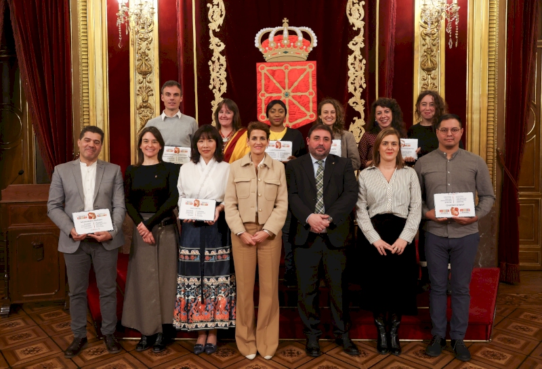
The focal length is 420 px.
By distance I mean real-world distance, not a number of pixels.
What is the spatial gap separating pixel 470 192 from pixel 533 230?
3.29m

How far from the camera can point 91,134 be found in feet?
10.2

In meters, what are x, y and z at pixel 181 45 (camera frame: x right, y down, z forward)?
(-1.05, -1.65, 4.98)

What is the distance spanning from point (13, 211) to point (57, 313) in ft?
3.54

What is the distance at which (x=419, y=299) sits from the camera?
3584 mm

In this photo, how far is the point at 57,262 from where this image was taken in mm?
4172

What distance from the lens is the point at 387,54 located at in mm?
4887

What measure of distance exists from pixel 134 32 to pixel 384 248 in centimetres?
382

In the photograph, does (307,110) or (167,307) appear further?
(307,110)

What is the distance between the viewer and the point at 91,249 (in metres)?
3.12

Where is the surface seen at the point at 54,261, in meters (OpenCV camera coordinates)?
(-2.14, 0.76, 4.16)

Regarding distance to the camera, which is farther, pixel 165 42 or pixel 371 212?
pixel 165 42

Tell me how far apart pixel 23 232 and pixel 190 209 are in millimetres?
2168

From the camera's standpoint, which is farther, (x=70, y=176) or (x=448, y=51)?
(x=448, y=51)

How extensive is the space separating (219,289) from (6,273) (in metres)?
2.39

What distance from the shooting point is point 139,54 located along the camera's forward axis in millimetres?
5035

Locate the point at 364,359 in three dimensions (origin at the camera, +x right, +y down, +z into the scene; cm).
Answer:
(67, 125, 302)

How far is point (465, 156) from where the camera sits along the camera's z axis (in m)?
3.07

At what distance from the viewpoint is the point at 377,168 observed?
121 inches

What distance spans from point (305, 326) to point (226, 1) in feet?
12.5

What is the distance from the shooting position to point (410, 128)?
148 inches
